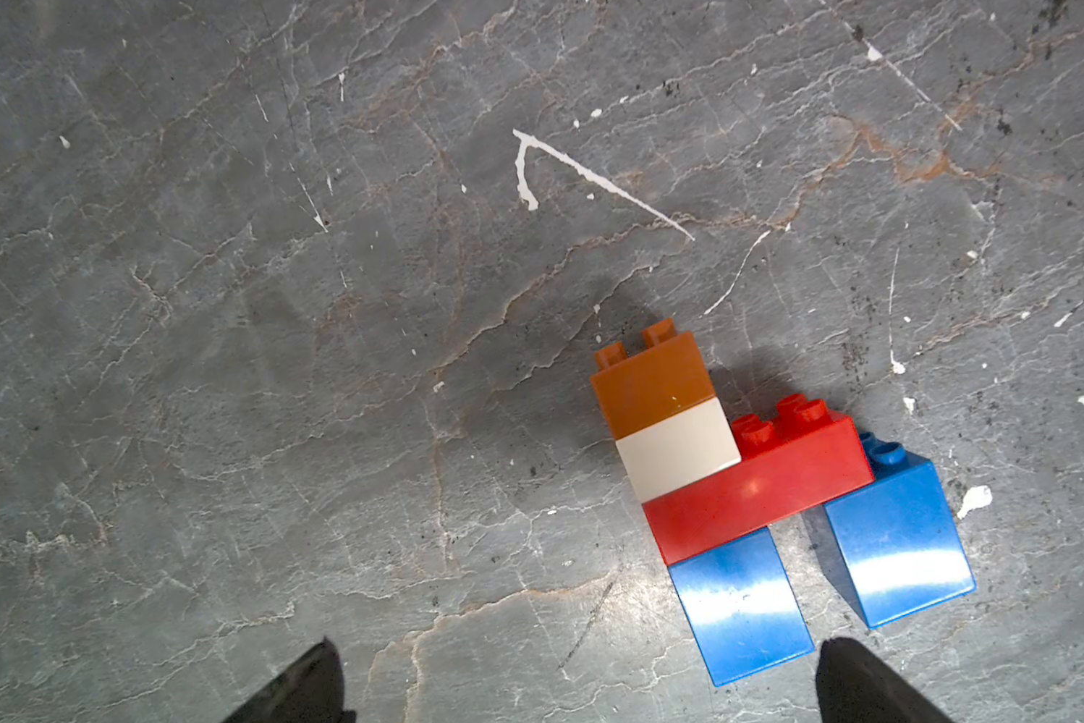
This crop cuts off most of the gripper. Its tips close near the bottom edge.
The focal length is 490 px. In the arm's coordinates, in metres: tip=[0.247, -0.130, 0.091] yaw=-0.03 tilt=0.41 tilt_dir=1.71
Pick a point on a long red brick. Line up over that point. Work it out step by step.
Long red brick: at (757, 491)
Going straight down, the gripper lands at: (603, 540)
Gap right in the image ~ 0.044 m
Gap up in the image ~ 0.024 m
Image right, in the arm's axes = (cos(yaw), sin(yaw)) = (cos(-0.03), sin(-0.03)) = (1.000, -0.030)
Image up, in the arm's axes = (-sin(yaw), cos(yaw)) = (0.030, 1.000)
Move = gap right * image right + gap up * image up = 0.044 * (1.000, -0.030) + 0.024 * (0.030, 1.000) = (0.045, 0.023) m
Target = tip + move = (0.247, -0.130) + (0.045, 0.023) = (0.292, -0.107) m
Length of the move = sqrt(0.045**2 + 0.023**2) = 0.051 m
Lined up to begin with (within 0.02 m)? 0.051 >= 0.02, so no
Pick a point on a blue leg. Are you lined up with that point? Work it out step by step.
Blue leg: at (742, 609)
Going straight down, the gripper lands at: (603, 540)
Gap right in the image ~ 0.041 m
Gap up in the image ~ -0.009 m
Image right, in the arm's axes = (cos(yaw), sin(yaw)) = (cos(-0.03), sin(-0.03)) = (1.000, -0.030)
Image up, in the arm's axes = (-sin(yaw), cos(yaw)) = (0.030, 1.000)
Move = gap right * image right + gap up * image up = 0.041 * (1.000, -0.030) + (-0.009) * (0.030, 1.000) = (0.041, -0.010) m
Target = tip + move = (0.247, -0.130) + (0.041, -0.010) = (0.288, -0.140) m
Length of the move = sqrt(0.041**2 + (-0.010)**2) = 0.042 m
Lined up (within 0.02 m)? 0.042 >= 0.02, so no
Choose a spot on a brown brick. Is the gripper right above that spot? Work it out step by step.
Brown brick: at (650, 381)
Going straight down, the gripper lands at: (603, 540)
Gap right in the image ~ 0.014 m
Gap up in the image ~ 0.053 m
Image right, in the arm's axes = (cos(yaw), sin(yaw)) = (cos(-0.03), sin(-0.03)) = (1.000, -0.030)
Image up, in the arm's axes = (-sin(yaw), cos(yaw)) = (0.030, 1.000)
Move = gap right * image right + gap up * image up = 0.014 * (1.000, -0.030) + 0.053 * (0.030, 1.000) = (0.016, 0.053) m
Target = tip + move = (0.247, -0.130) + (0.016, 0.053) = (0.263, -0.077) m
Length of the move = sqrt(0.016**2 + 0.053**2) = 0.055 m
Lined up (within 0.02 m)? 0.055 >= 0.02, so no
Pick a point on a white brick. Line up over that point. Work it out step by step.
White brick: at (679, 458)
Going straight down, the gripper lands at: (603, 540)
Gap right in the image ~ 0.023 m
Gap up in the image ~ 0.034 m
Image right, in the arm's axes = (cos(yaw), sin(yaw)) = (cos(-0.03), sin(-0.03)) = (1.000, -0.030)
Image up, in the arm's axes = (-sin(yaw), cos(yaw)) = (0.030, 1.000)
Move = gap right * image right + gap up * image up = 0.023 * (1.000, -0.030) + 0.034 * (0.030, 1.000) = (0.024, 0.033) m
Target = tip + move = (0.247, -0.130) + (0.024, 0.033) = (0.271, -0.097) m
Length of the move = sqrt(0.024**2 + 0.033**2) = 0.041 m
Lined up to begin with (within 0.02 m)? 0.041 >= 0.02, so no
